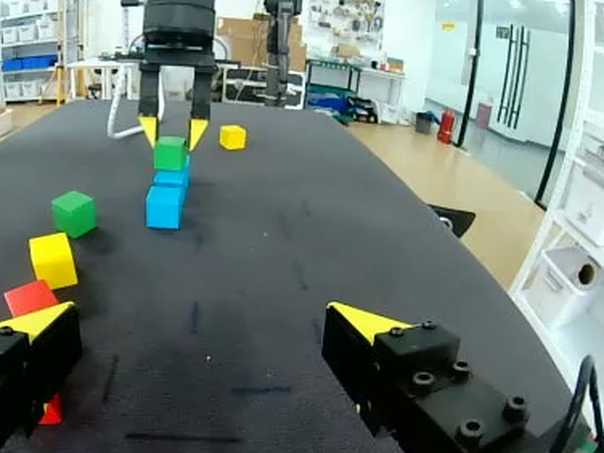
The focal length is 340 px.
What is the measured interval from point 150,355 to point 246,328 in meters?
0.066

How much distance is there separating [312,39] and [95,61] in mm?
3182

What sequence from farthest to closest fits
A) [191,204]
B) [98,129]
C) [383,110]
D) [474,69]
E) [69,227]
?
[383,110]
[474,69]
[98,129]
[191,204]
[69,227]

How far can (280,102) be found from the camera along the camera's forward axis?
2.770 meters

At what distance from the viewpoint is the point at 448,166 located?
3.462 m

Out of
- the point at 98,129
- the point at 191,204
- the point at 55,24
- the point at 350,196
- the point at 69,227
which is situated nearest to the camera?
the point at 69,227

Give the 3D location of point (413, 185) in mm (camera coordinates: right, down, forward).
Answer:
(964, -319, 2782)

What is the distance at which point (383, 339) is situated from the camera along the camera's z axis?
0.080 m

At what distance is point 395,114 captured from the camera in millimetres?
4795

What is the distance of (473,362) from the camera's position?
0.728 feet

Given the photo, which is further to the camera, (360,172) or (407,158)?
(407,158)

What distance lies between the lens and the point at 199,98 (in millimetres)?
338

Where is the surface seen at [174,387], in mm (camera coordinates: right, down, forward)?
(-66, 93, 167)

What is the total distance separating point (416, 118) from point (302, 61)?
6.593ft

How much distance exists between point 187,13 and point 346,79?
4.579 metres

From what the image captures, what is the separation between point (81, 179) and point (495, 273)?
6.911 feet

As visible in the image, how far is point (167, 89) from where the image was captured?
12.613 ft

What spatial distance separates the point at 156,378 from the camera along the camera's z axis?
169mm

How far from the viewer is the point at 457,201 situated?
8.747 ft

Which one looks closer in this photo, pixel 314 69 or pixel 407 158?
pixel 407 158

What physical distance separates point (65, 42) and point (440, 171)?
477.4 cm

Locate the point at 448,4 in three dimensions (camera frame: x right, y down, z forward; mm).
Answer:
(2498, -3170, 4028)

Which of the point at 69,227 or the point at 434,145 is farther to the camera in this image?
the point at 434,145
